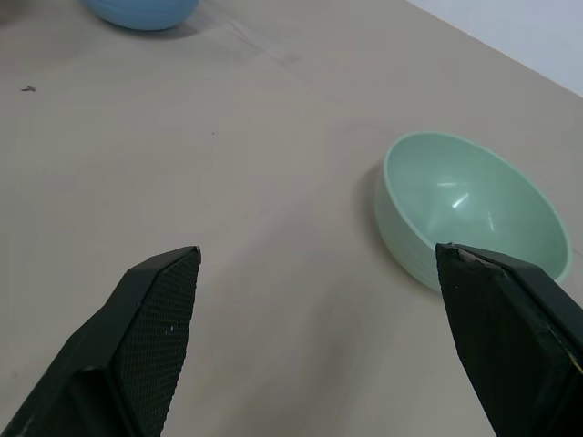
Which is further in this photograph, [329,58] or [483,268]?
[329,58]

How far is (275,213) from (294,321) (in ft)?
0.26

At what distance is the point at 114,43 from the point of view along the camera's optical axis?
0.31 m

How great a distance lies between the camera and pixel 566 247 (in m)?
0.23

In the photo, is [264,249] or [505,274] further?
[264,249]

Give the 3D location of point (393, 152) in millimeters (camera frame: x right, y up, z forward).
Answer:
(75, 46, 252)

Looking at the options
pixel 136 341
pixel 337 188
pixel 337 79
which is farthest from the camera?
pixel 337 79

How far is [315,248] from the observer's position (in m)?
0.24

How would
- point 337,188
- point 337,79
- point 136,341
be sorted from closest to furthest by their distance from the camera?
point 136,341 < point 337,188 < point 337,79

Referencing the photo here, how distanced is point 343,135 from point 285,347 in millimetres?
205

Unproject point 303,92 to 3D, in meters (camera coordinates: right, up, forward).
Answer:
(0.017, 0.122, 0.349)

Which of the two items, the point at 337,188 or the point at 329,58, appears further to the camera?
the point at 329,58

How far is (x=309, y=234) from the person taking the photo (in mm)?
243

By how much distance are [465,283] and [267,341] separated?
0.12 meters

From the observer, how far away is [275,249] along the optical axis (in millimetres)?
228

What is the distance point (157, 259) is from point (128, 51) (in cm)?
28.9

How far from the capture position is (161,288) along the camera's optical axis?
0.07m

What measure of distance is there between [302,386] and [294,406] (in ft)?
0.04

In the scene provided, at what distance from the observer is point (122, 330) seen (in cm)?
6.1

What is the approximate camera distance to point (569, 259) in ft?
0.72

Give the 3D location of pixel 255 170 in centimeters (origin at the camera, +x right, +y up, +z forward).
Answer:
(-2.3, 3.5, 26.7)

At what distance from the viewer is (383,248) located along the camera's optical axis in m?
0.25

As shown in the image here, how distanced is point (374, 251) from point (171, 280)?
190 millimetres
